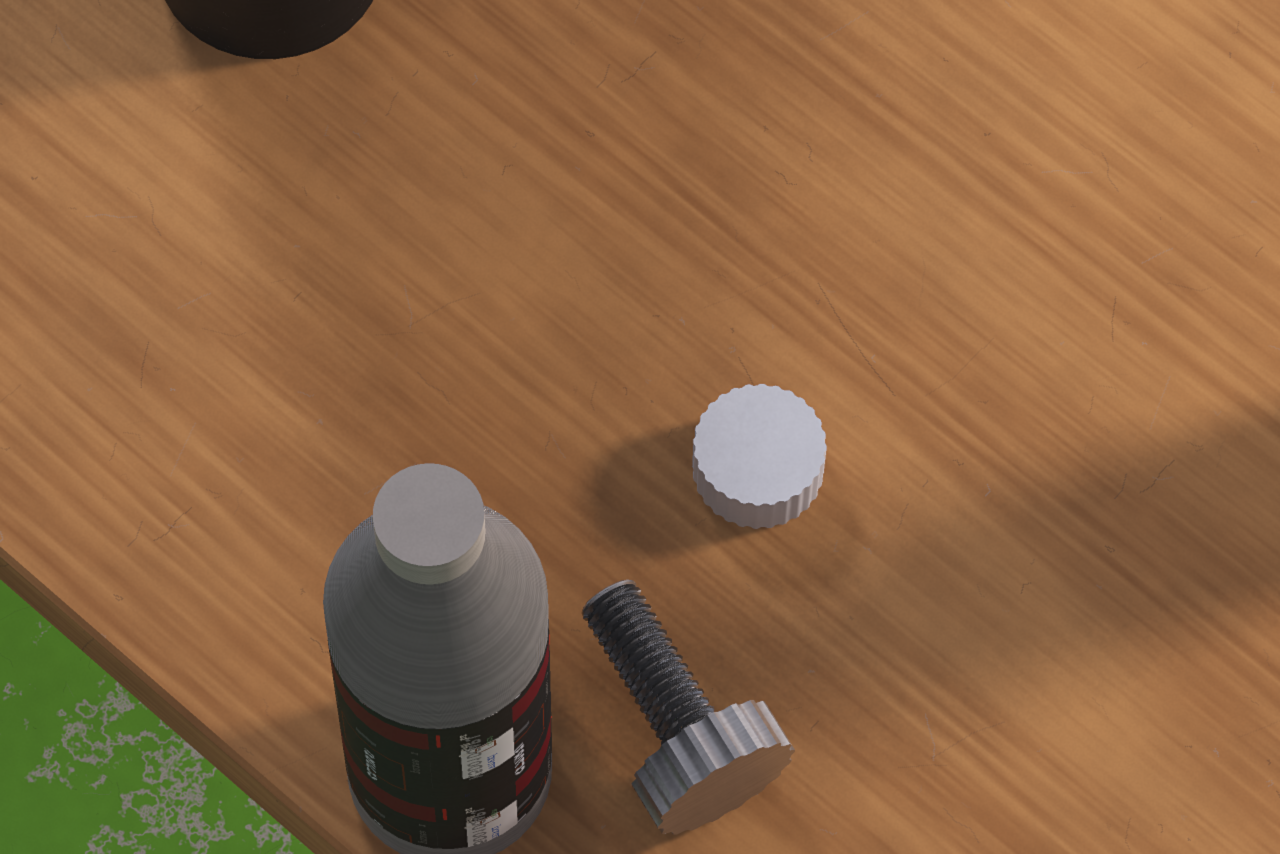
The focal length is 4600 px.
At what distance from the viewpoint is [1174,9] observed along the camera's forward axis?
152.8cm

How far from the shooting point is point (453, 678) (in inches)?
50.06

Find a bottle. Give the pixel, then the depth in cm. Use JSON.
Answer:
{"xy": [441, 668], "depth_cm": 126.8}

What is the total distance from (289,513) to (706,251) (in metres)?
0.16

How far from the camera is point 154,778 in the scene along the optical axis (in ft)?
7.22

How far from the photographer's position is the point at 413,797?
1.35 metres

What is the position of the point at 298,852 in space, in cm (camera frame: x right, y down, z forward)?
(-16.2, 20.2, 218.8)

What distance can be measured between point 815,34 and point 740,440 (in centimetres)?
15.9

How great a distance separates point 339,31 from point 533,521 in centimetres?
18.6

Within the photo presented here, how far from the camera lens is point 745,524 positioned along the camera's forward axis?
144.9cm

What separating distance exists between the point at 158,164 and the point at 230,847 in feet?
2.45

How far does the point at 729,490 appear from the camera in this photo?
143.5 centimetres

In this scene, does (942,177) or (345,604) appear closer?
(345,604)

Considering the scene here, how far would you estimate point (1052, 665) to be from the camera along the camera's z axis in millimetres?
1432

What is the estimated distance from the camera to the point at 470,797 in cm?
135.1

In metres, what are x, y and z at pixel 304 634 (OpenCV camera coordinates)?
(-0.105, 0.065, 1.434)

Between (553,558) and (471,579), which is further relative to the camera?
(553,558)

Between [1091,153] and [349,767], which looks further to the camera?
[1091,153]
